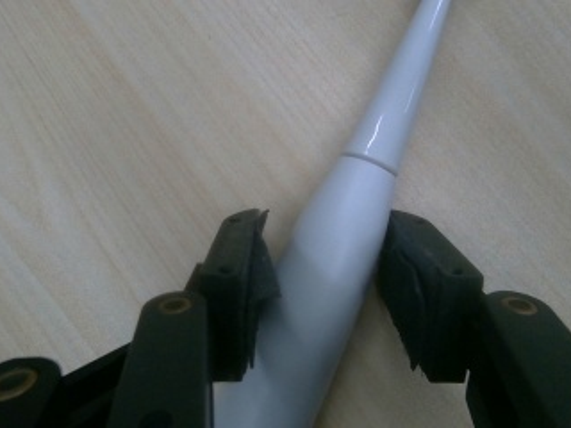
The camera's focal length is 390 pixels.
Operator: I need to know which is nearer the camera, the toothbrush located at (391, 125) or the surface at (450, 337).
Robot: surface at (450, 337)
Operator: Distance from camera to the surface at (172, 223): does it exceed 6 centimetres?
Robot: yes
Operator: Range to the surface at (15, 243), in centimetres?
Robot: 12.1
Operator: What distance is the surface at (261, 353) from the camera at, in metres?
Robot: 0.084
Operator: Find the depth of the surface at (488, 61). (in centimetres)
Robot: 11.6
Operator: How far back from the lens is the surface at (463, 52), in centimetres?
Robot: 11.7
